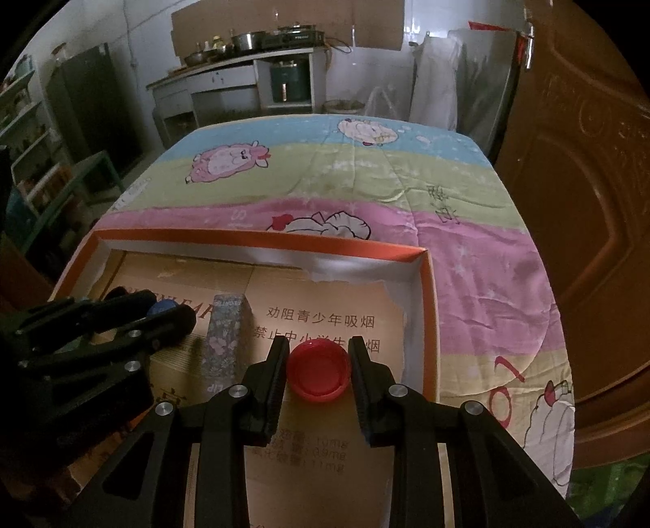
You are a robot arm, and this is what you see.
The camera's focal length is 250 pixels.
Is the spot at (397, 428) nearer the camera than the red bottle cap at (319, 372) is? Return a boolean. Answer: True
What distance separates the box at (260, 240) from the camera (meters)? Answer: About 0.154 m
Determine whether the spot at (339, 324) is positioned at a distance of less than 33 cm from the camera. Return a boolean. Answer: True
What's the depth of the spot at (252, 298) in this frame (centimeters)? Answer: About 15.8 cm
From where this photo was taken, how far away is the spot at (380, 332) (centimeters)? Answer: About 13.8 cm
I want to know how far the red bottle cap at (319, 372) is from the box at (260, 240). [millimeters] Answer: About 88 mm
